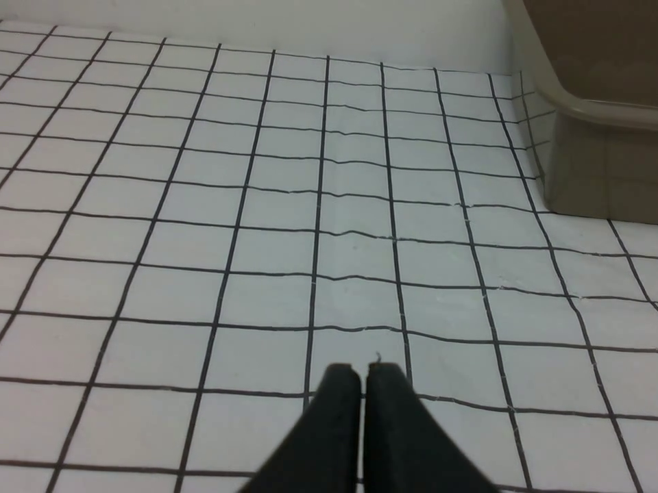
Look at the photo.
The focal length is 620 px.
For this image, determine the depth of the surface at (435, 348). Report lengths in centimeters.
30.6
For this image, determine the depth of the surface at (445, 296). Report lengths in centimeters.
33.5
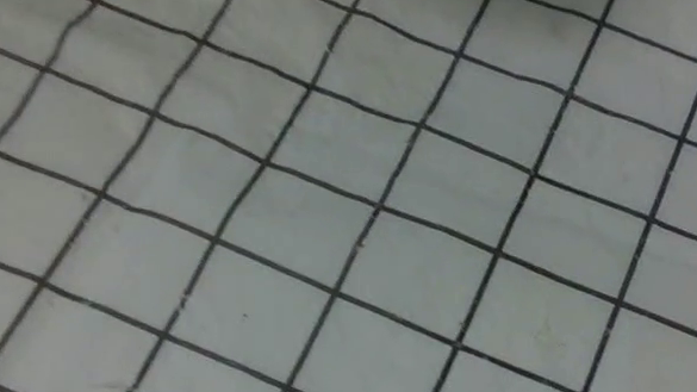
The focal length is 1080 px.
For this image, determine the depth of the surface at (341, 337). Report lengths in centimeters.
38.6
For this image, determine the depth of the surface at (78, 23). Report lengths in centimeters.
45.9
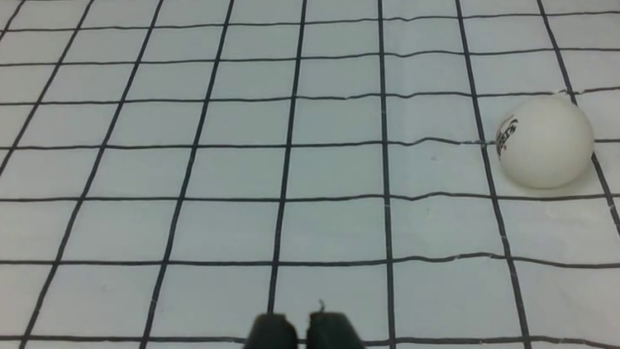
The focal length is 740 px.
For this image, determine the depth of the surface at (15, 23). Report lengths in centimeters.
45.9
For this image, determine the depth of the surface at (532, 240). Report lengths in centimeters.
31.3
